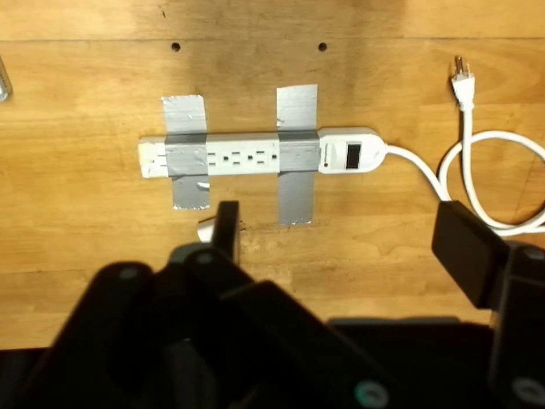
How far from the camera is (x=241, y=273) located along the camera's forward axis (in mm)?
110

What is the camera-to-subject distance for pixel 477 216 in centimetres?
58.5

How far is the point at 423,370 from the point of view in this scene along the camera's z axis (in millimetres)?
81

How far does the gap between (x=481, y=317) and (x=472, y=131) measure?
33.0 cm

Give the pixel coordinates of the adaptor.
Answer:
(205, 232)

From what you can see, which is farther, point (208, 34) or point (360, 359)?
point (208, 34)

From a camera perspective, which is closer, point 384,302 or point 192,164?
point 192,164

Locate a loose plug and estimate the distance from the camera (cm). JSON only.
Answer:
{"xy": [463, 87], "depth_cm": 48.5}

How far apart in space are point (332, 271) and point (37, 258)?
1.370 ft

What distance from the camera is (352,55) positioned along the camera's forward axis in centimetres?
48.2

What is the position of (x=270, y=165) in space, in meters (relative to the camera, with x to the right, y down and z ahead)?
(-0.003, -0.047, 0.509)

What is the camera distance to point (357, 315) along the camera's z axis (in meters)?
0.67

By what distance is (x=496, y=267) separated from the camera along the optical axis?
0.13 meters

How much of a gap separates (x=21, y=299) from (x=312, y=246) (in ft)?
1.42

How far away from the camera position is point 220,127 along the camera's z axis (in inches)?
20.21

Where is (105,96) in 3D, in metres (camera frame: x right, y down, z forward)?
(-0.192, -0.125, 0.488)

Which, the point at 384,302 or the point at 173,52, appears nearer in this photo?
the point at 173,52

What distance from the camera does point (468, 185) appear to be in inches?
21.87

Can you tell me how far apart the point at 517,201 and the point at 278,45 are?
15.38 inches
